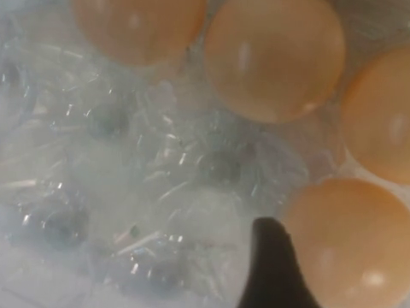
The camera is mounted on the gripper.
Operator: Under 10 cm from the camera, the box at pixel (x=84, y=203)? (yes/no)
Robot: No.
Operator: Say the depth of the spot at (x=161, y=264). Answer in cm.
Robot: 21.4 cm.
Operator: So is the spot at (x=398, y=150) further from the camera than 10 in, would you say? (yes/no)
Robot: No.
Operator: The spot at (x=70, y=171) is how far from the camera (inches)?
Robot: 8.3 in.
